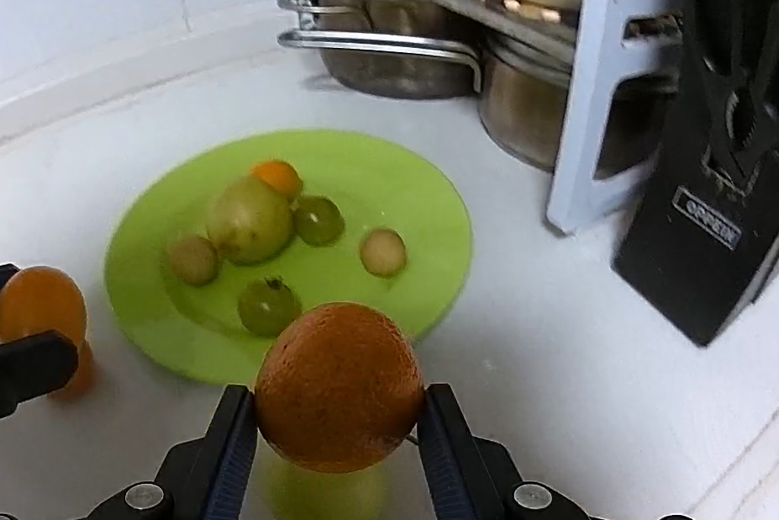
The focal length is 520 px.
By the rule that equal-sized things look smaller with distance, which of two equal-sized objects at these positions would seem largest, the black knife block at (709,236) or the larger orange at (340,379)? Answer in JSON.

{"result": "the larger orange"}

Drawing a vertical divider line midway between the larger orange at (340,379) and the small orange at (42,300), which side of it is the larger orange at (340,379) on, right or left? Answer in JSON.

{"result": "right"}

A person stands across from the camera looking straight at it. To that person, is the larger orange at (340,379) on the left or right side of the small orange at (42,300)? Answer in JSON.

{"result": "left"}

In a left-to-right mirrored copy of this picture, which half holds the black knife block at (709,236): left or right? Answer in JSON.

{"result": "left"}

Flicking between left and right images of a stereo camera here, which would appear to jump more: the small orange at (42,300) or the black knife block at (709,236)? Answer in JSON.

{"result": "the small orange"}

